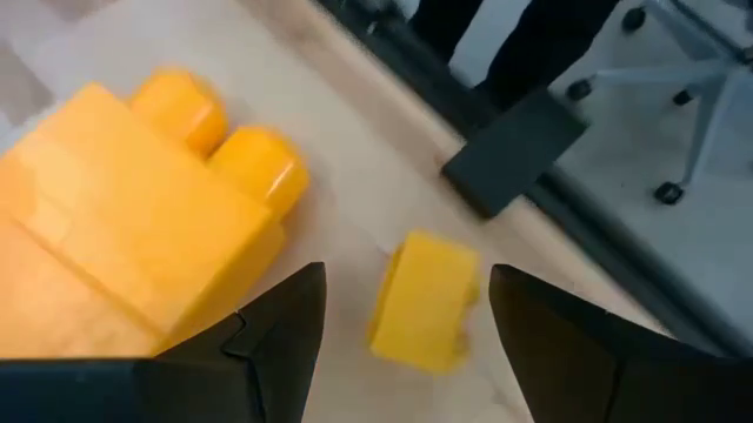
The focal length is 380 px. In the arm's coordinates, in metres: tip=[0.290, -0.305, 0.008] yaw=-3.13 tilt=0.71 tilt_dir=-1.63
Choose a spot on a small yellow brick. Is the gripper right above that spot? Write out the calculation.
Small yellow brick: pixel (424, 300)
Where the gripper would land: (414, 281)
Offset right in the image ≈ 0.000 m
Offset up in the image ≈ -0.008 m
Image right, in the arm's axes = (cos(yaw), sin(yaw)) = (cos(-3.13), sin(-3.13)) = (-1.000, -0.012)
Image up, in the arm's axes = (-sin(yaw), cos(yaw)) = (0.012, -1.000)
Move = offset right × image right + offset up × image up = 0.000 × (-1.000, -0.012) + (-0.008) × (0.012, -1.000) = (0.000, 0.008) m
New position = tip + move = (0.290, -0.305) + (0.000, 0.008) = (0.290, -0.297) m
Distance to move = √(0.000² + 0.008²) = 0.008 m
Lined up (within 0.02 m)? 0.008 < 0.02, so yes
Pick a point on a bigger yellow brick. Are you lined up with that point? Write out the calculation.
Bigger yellow brick: pixel (130, 206)
Where the gripper would land: (414, 281)
Offset right in the image ≈ -0.075 m
Offset up in the image ≈ 0.016 m
Image right, in the arm's axes = (cos(yaw), sin(yaw)) = (cos(-3.13), sin(-3.13)) = (-1.000, -0.012)
Image up, in the arm's axes = (-sin(yaw), cos(yaw)) = (0.012, -1.000)
Move = offset right × image right + offset up × image up = -0.075 × (-1.000, -0.012) + 0.016 × (0.012, -1.000) = (0.075, -0.015) m
New position = tip + move = (0.290, -0.305) + (0.075, -0.015) = (0.365, -0.320) m
Distance to move = √(0.075² + (-0.015)²) = 0.076 m
Lined up (within 0.02 m)? 0.076 ≥ 0.02, so no
